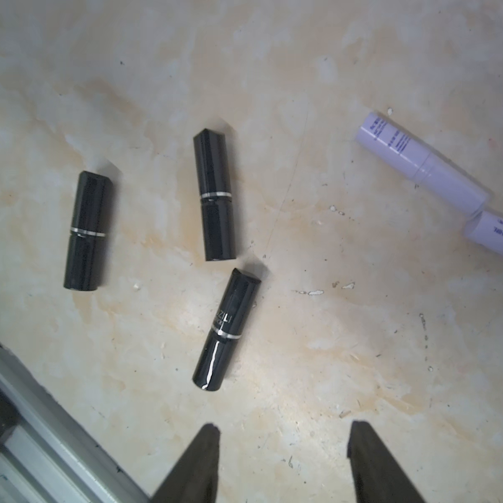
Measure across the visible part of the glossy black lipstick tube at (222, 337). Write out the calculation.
Physical span: about 7.4 cm
Endpoints: (203, 389), (248, 273)
Apparent span = sqrt((248 - 203)^2 + (389 - 273)^2) = 124 px
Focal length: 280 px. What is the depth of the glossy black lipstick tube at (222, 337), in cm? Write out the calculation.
Distance = focal length * physical span / apparent span = 280 * 7.4 / 124 = 16.7 cm
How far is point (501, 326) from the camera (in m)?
0.170
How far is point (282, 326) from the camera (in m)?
0.190
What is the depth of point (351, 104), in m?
0.176
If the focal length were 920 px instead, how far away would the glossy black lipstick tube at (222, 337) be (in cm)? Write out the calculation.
Distance = focal length * physical span / apparent span = 920 * 7.4 / 124 = 54.9 cm
